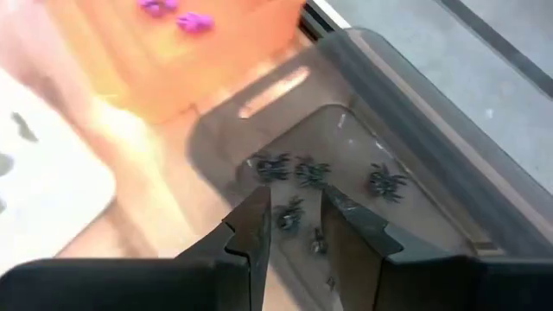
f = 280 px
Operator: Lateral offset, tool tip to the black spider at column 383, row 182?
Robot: 0.075 metres right
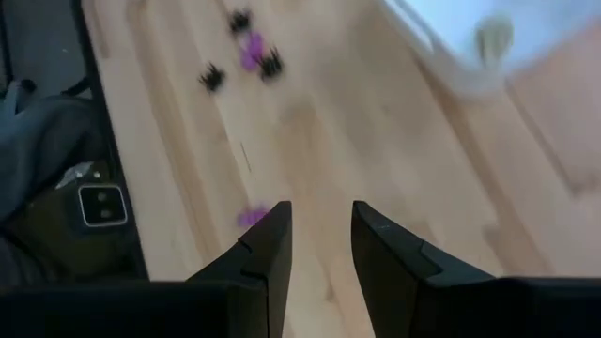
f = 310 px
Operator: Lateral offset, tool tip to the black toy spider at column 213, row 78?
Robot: 0.096 metres left
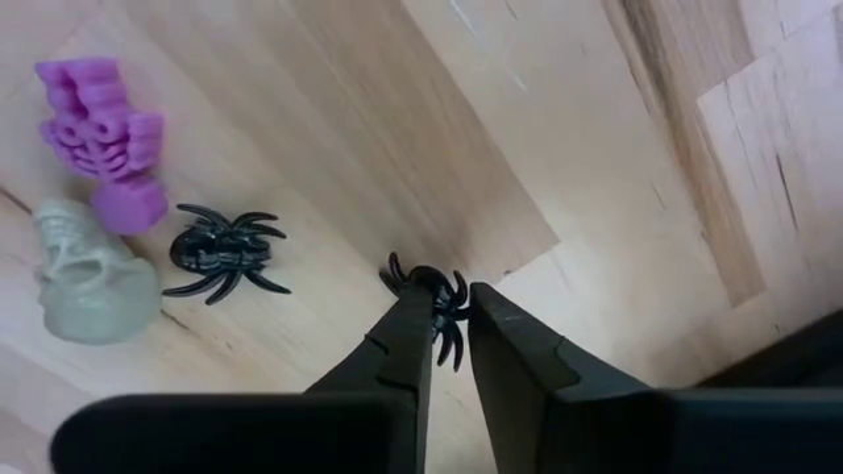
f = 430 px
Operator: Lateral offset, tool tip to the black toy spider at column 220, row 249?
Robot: 0.057 metres left
